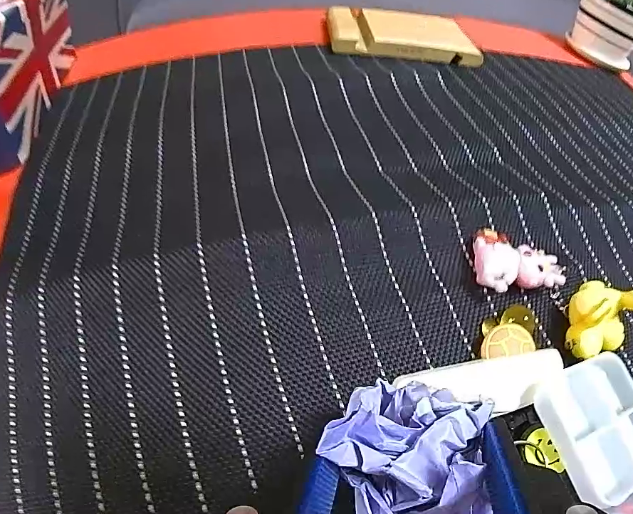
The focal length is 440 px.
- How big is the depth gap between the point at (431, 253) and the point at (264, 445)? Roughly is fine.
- 2 inches.
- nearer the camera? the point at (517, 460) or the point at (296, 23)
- The point at (517, 460).
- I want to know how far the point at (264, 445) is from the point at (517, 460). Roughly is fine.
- 4 inches.
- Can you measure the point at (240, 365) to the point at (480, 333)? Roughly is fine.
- 4 inches.
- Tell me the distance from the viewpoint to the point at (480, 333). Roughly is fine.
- 7 inches.
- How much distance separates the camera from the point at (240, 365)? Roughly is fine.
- 6 inches.
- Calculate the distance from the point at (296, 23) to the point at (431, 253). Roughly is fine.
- 11 inches.
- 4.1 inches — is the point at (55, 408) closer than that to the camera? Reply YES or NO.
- NO.
